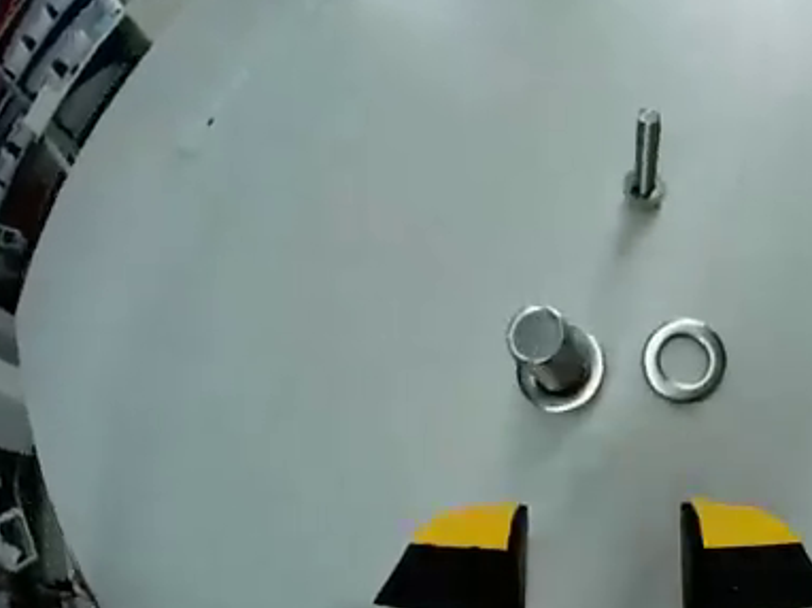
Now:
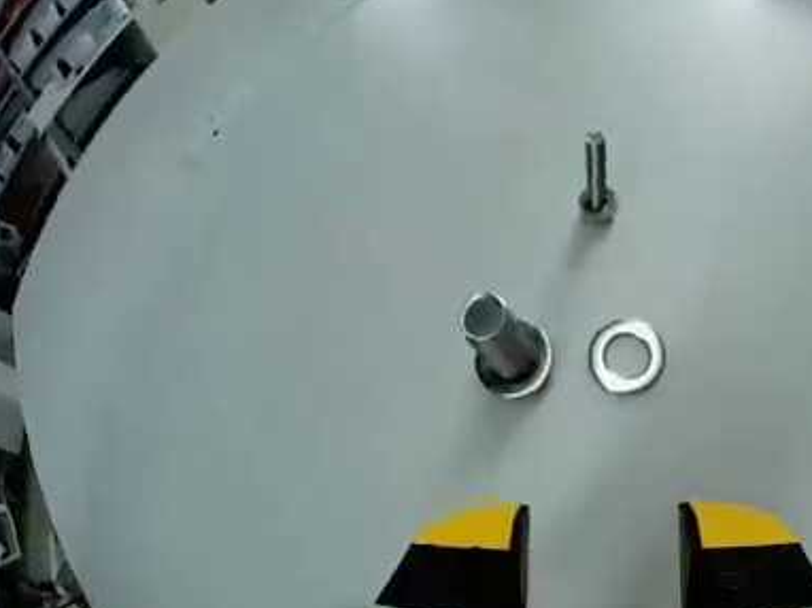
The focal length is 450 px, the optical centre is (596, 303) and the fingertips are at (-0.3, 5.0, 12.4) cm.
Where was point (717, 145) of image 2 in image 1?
[763, 122]
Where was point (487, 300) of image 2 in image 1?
[541, 315]
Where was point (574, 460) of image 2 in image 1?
[630, 473]
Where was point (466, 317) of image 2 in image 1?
[515, 334]
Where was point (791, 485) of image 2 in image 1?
out of view
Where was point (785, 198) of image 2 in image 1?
out of view
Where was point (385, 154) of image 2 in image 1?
[396, 137]
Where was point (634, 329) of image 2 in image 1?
[690, 329]
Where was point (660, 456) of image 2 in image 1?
[716, 460]
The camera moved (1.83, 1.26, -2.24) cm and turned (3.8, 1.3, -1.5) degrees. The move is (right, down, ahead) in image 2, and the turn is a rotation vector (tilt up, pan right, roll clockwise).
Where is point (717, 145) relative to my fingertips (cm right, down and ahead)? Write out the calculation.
Match in image 1: (763, 122)
Lens distortion: too large to triangulate
Estimated depth: about 26.5 cm
Right of the camera: about 7.6 cm
Down from the camera: about -10.0 cm
Offset = (right, down, depth) - fingertips = (7.6, -10.0, 26.5) - (-0.3, 5.0, 12.4) = (7.9, -15.0, 14.1) cm
Is that point where the fingertips would close? no
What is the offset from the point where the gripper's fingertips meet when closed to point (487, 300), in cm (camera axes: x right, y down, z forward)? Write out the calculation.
Match in image 1: (541, 315)
Lens distortion: small
Without the rotation = (541, 315) rotated by (-3.8, -1.3, 1.5) degrees = (530, 343)
Shift in x = 530 - 487 = 43 px
Pixels from centre = 530 - 596 = -66 px
Depth = (focal length * move right - pixels from centre * move ahead) / shift = (450 * 1.83 - (-66) * (-2.24)) / 43 = (823.5 - 147.84) / 43 = 675.66 / 43 = 15.7 cm
Right of the camera = (x - centre x) * depth / focal length = (487 - 596) * 15.7 / 450 = -3.8 cm
Down from the camera = (y - centre y) * depth / focal length = (300 - 303) * 15.7 / 450 = -0.1 cm
Offset = (right, down, depth) - fingertips = (-3.8, -0.1, 15.7) - (-0.3, 5.0, 12.4) = (-3.5, -5.1, 3.3) cm
Is that point where the fingertips would close? no
